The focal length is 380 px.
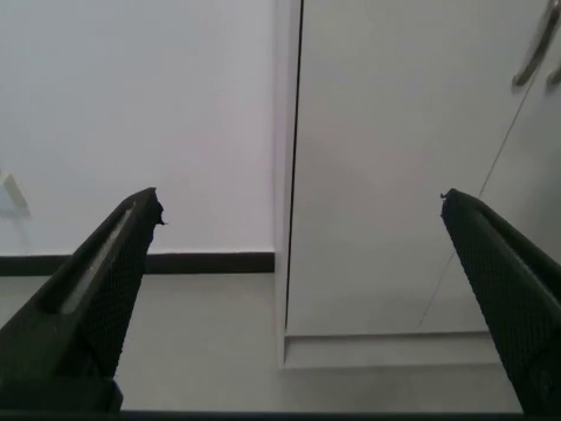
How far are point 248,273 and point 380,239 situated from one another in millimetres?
416

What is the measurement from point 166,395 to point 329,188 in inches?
19.23

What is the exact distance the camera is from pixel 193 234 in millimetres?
766

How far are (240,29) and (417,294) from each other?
46.2 cm

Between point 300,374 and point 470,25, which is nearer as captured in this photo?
point 470,25

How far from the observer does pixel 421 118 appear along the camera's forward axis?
1.240ft

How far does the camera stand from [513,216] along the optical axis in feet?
1.533

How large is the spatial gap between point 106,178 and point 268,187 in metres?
0.289

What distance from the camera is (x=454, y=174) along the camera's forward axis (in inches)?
16.71

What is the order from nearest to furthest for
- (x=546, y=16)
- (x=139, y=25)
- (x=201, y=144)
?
(x=546, y=16), (x=139, y=25), (x=201, y=144)

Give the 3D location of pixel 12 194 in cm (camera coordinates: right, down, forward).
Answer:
(-47.9, -2.8, 66.3)

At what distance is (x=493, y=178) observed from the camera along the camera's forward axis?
0.429 metres

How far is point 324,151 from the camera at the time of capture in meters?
0.392

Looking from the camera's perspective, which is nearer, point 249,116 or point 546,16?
point 546,16

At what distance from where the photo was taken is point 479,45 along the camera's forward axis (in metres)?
0.338

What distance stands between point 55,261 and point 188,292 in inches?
11.05

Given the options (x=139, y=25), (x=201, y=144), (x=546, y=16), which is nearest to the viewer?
(x=546, y=16)

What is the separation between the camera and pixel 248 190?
2.319ft

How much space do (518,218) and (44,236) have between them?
0.807 m

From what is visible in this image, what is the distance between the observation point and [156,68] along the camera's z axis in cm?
56.7

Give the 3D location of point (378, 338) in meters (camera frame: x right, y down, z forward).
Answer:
(0.187, 0.248, 0.741)

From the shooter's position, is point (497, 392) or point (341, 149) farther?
point (497, 392)

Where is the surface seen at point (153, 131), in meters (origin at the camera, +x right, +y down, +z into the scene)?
(-0.211, -0.130, 0.625)
